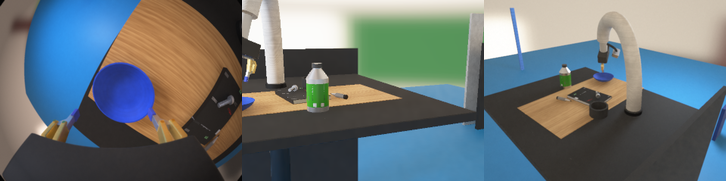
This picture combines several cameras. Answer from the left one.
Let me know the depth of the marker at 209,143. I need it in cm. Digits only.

17.4

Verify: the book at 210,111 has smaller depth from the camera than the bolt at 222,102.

No

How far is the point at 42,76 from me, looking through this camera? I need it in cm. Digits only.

186.6

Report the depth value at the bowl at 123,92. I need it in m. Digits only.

0.216

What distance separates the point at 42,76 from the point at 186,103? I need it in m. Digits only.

2.913

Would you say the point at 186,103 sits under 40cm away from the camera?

Yes

